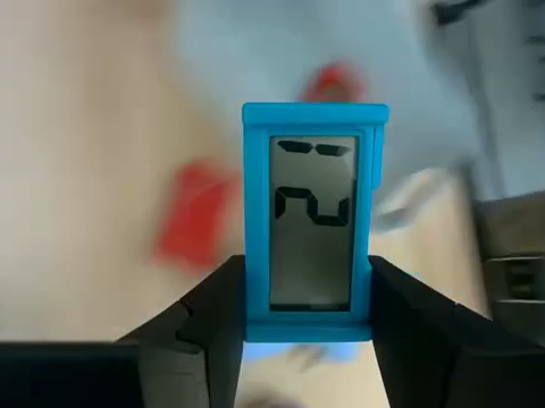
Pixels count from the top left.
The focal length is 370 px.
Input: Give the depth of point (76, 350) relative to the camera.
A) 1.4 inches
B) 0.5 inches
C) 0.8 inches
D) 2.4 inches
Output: A)
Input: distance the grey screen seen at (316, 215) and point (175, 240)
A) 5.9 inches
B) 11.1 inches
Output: A)
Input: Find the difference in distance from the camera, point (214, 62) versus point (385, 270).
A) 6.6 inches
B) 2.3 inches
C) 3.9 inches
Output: A)
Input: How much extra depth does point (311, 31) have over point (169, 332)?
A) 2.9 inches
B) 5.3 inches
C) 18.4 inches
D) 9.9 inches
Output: D)
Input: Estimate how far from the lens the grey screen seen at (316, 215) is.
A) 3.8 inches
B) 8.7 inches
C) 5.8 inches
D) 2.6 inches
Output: A)
